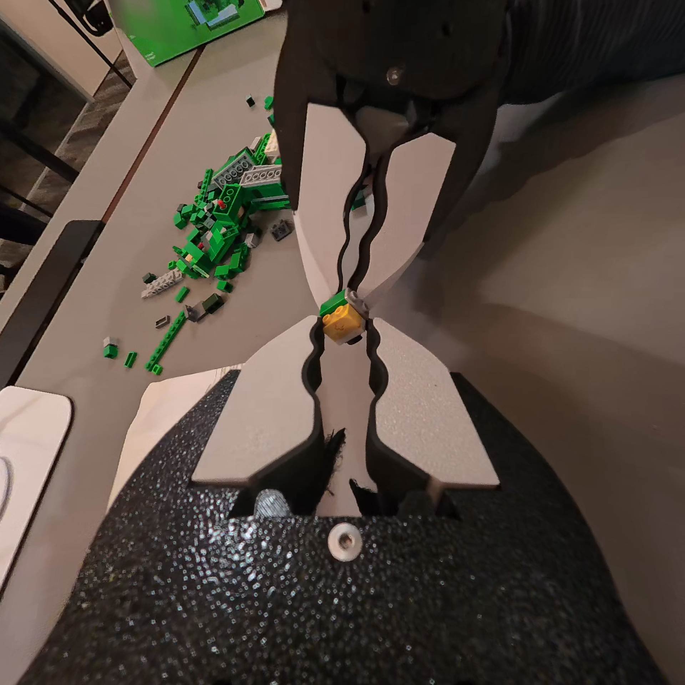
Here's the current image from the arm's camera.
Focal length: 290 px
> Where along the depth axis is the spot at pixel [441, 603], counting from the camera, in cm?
About 4.3 centimetres
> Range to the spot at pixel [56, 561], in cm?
About 23.3 centimetres
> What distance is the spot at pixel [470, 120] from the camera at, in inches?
About 4.7 inches
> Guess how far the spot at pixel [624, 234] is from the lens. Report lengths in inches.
About 6.4 inches
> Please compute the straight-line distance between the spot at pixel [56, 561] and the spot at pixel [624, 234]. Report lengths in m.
About 0.463 metres
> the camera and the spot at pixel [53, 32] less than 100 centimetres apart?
No
